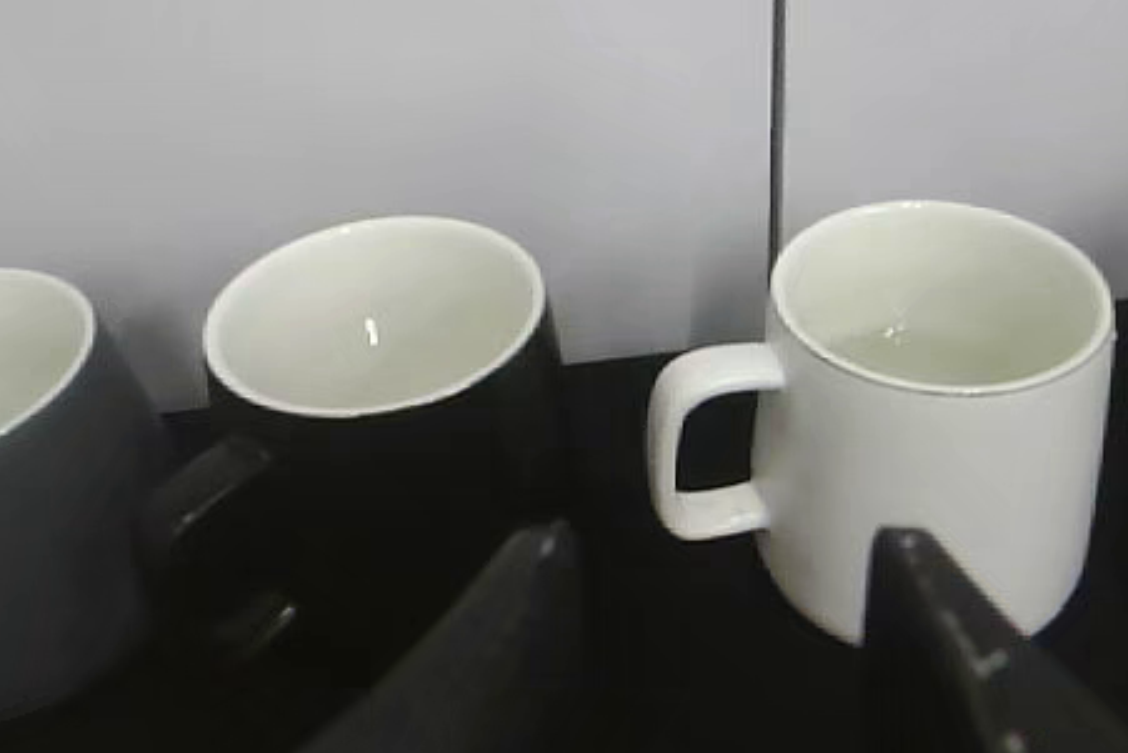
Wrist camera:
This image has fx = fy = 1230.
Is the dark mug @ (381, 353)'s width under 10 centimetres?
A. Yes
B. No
A
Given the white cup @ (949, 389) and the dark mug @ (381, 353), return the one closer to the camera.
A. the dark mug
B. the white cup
B
